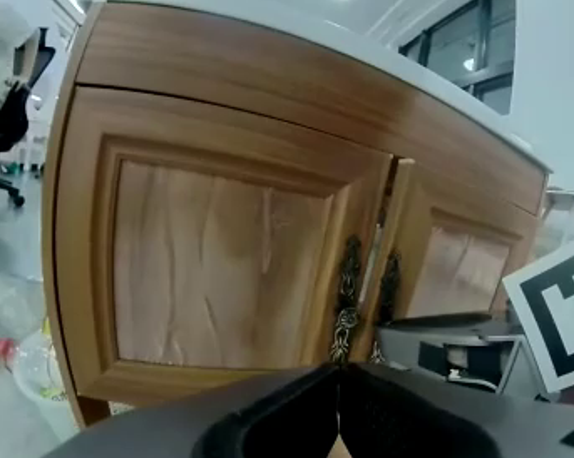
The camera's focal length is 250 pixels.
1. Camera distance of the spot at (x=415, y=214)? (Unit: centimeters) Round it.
I'd estimate 22 cm.
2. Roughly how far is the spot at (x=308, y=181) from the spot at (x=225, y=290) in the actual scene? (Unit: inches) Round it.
About 5 in.
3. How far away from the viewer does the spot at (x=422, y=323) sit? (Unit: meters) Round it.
Estimated at 0.18 m.
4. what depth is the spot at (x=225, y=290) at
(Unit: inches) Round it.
About 8 in.
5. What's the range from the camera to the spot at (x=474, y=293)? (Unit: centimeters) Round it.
Close to 28 cm.
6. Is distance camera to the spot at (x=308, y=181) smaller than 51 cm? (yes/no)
yes
